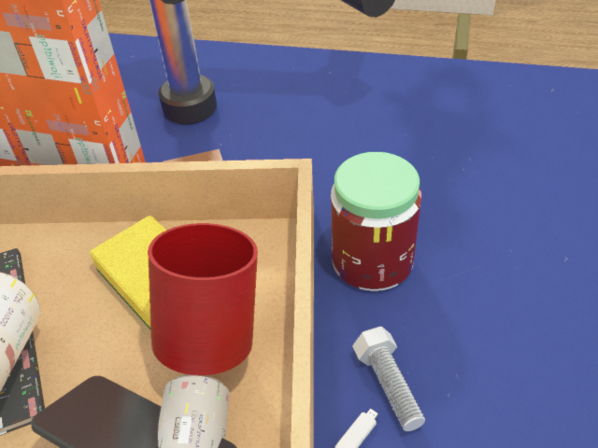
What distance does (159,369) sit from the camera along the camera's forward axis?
583 millimetres

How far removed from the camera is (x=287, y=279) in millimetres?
645

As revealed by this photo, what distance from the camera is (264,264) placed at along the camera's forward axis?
2.165 ft

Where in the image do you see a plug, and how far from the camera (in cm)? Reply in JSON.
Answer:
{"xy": [358, 430], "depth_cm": 53.0}

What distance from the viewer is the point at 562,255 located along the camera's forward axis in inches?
25.73

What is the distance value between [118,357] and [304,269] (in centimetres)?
18.9

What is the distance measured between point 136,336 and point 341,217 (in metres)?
0.219

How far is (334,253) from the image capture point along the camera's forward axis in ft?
2.072

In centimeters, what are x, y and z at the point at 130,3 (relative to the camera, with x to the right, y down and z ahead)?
(-72.1, -94.5, 281.1)

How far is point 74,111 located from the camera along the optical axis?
646mm

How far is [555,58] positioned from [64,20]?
217.3cm

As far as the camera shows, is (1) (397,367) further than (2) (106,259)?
No

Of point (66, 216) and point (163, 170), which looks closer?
point (163, 170)

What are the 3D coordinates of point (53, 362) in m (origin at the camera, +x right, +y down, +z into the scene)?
(-0.221, 0.125, 0.592)

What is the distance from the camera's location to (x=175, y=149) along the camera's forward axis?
2.609 feet

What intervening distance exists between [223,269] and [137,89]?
0.422 meters

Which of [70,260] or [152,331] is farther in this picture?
[70,260]

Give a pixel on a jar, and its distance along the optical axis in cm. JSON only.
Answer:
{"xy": [375, 220], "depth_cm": 56.3}

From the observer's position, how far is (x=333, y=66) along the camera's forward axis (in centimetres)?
90.2
